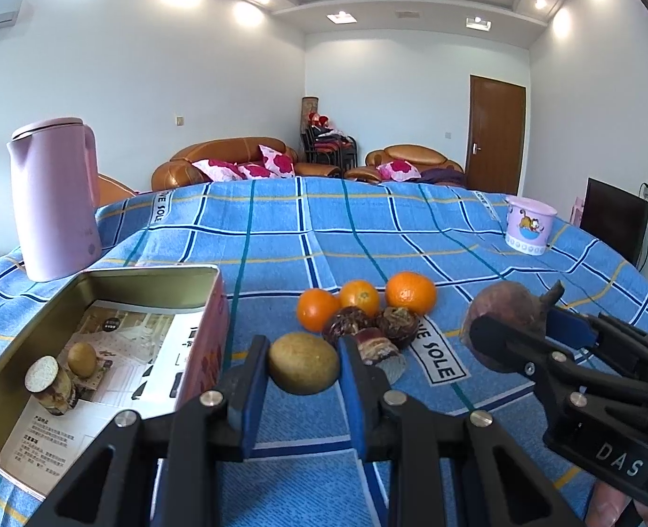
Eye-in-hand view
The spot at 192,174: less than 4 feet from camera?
No.
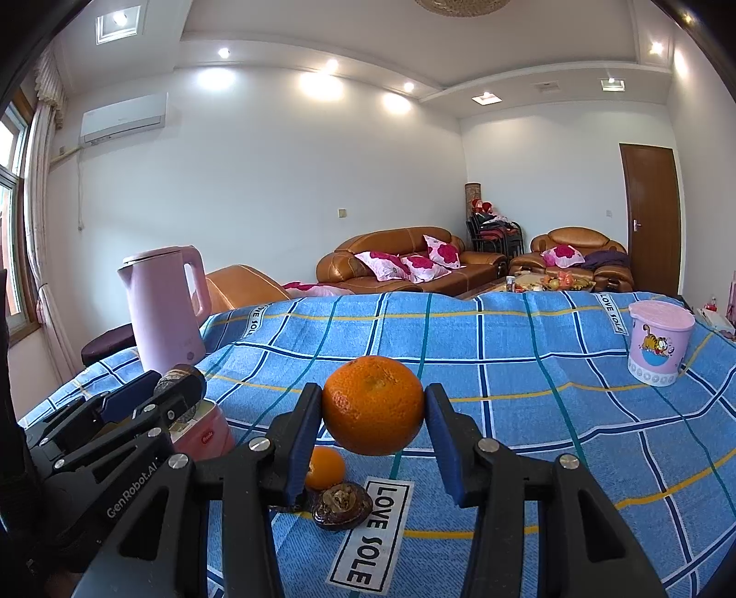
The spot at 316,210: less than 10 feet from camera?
Yes.
